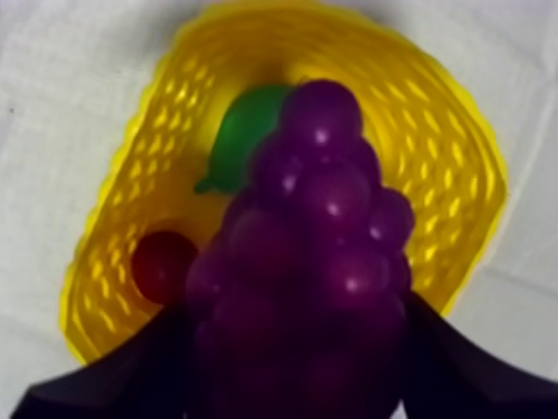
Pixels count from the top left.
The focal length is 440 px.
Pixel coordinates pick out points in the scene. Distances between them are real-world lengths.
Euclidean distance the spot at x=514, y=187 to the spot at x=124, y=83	29.7 cm
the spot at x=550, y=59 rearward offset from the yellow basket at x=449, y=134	6.4 cm
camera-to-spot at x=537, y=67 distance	28.5 cm
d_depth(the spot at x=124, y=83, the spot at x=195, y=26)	10.3 cm
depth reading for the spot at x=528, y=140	29.9 cm
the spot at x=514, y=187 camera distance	30.7 cm
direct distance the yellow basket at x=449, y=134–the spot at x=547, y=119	14.9 cm
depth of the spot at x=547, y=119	29.7 cm
